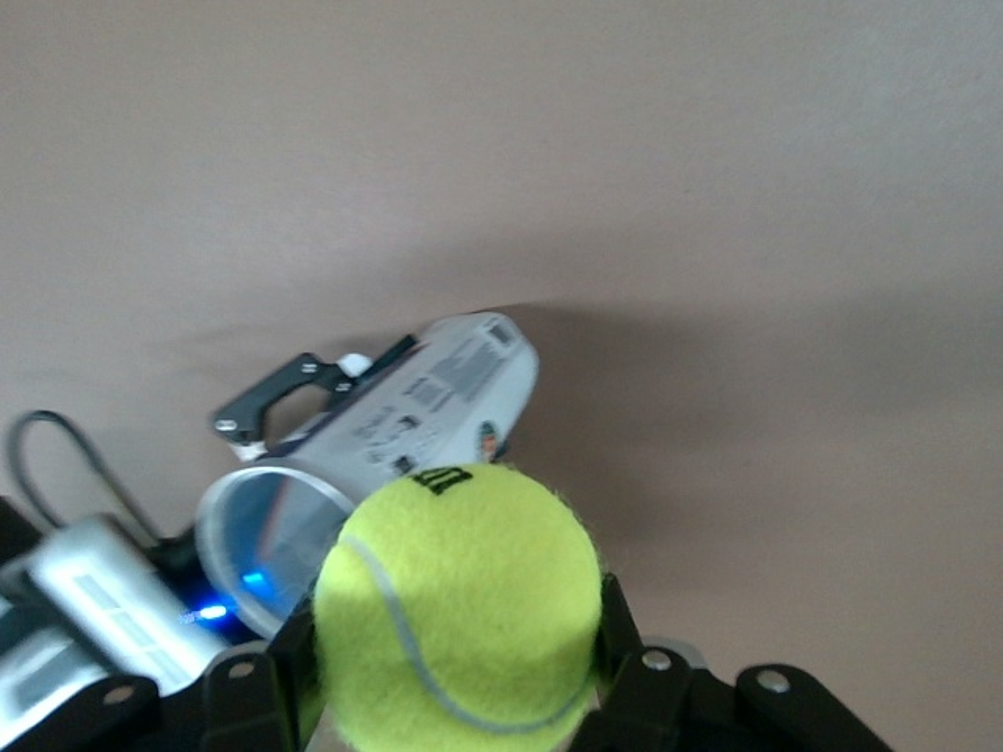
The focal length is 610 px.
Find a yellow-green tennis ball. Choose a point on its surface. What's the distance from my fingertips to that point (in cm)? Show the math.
Where the fingertips would meet: pixel (465, 599), depth ≈ 16.4 cm
Yellow-green tennis ball: pixel (458, 603), depth ≈ 12.1 cm
Ahead = object depth - fingertip depth = 12.1 - 16.4 = -4.3 cm
Right of the fingertips ≈ 0.1 cm
Down from the fingertips ≈ -1.4 cm
Distance = √(ahead² + right² + down²) = √((-4.3)² + 0.1² + (-1.4)²) = 4.5 cm
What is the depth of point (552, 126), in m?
0.34
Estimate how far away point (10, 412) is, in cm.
54.7
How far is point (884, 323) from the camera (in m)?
0.32
